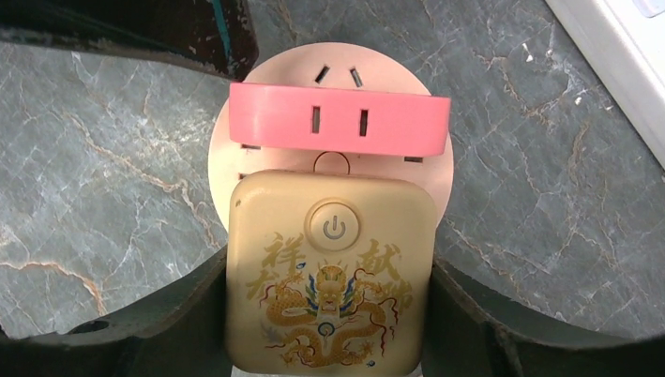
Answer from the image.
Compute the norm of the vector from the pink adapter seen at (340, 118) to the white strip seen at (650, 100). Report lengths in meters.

0.150

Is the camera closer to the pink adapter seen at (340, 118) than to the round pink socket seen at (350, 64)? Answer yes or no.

yes

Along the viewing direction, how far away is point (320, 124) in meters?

0.110

